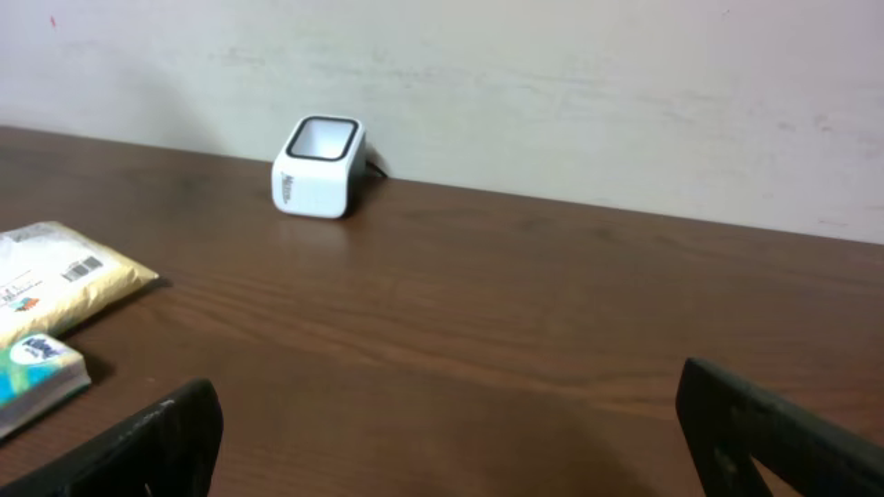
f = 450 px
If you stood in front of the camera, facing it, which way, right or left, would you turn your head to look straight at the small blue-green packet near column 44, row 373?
right
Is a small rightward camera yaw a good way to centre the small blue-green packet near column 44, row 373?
no
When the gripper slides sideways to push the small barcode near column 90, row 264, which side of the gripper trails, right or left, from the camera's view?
right
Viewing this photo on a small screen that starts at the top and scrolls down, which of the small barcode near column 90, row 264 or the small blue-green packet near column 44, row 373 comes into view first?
the small barcode
